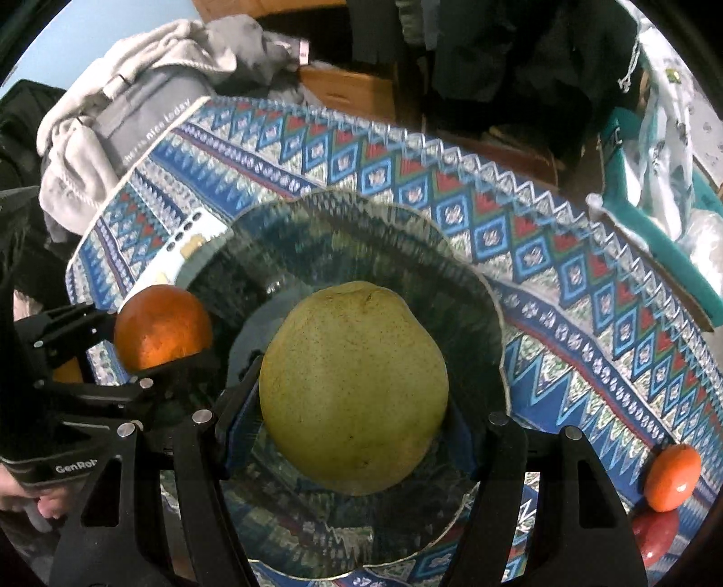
<question>Please tell me the depth of the point at (x=334, y=215) as seen from the camera. [mm]</question>
<answer>roughly 227 mm</answer>
<question>Please tell me the depth of the point at (x=423, y=142) as seen from the camera. [mm]</question>
<answer>roughly 217 mm</answer>
<question>Please tell me the depth of the point at (x=186, y=322) as seen from the camera. [mm]</question>
<answer>roughly 128 mm</answer>
<question>Please tell me the depth of the point at (x=369, y=93) as seen from the camera. [mm]</question>
<answer>roughly 568 mm</answer>
<question>Please tell me the depth of the point at (x=310, y=489) as seen from the camera. [mm]</question>
<answer>roughly 155 mm</answer>
